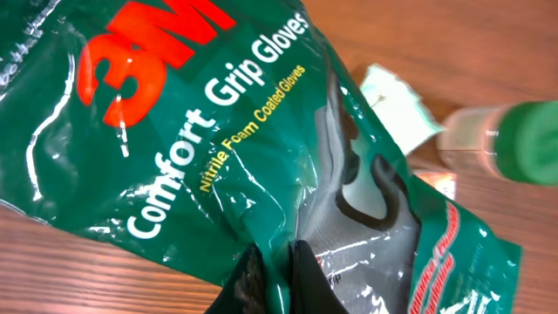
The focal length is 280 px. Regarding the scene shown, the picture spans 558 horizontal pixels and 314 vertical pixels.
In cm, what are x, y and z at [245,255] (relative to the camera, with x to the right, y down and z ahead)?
(-1.1, 2.9, 8.4)

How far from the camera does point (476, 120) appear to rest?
24.5 cm

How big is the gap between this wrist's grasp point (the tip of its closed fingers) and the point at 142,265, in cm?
20.3

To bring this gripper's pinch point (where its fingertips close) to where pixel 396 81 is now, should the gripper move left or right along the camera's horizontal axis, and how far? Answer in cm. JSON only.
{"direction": "right", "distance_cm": 10.7}

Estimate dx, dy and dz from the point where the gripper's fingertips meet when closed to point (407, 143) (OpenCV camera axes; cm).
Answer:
(11.4, -4.6, 15.7)

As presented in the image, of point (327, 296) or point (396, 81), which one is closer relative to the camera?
point (327, 296)

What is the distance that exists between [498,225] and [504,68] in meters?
0.174

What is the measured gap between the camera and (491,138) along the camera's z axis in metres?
0.228

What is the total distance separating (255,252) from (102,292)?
0.763ft

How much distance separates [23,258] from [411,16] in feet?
1.343

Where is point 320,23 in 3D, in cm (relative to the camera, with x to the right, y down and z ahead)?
(3.7, -12.5, 26.1)

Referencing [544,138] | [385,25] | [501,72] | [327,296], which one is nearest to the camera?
[327,296]

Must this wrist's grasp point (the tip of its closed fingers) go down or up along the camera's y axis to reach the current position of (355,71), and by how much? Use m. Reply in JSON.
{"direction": "up", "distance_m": 0.116}

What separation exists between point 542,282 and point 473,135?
0.799ft

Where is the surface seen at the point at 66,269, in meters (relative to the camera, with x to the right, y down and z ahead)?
(-0.180, 0.094, 0.235)

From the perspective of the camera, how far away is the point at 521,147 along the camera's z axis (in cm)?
21.2

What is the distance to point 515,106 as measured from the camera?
0.730 ft

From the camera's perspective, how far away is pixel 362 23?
269 mm

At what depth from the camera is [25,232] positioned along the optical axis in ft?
0.745

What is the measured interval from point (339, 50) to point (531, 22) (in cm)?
22.6

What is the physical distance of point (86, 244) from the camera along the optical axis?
0.776 ft

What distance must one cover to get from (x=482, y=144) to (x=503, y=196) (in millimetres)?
127

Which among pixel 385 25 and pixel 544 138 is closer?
pixel 544 138

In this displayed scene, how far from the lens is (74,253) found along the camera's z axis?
0.772ft

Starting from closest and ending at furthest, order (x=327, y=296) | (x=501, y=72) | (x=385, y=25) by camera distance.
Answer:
(x=327, y=296), (x=385, y=25), (x=501, y=72)

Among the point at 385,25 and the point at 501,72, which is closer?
the point at 385,25

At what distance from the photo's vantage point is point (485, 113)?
0.790ft
